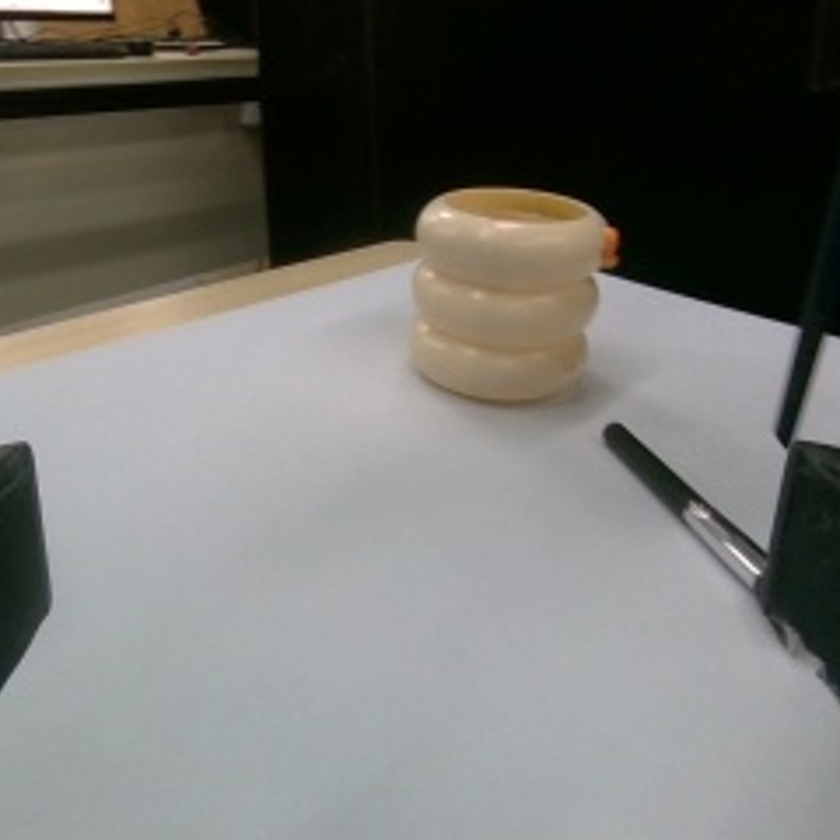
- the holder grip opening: 0.095m.
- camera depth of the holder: 0.385m.
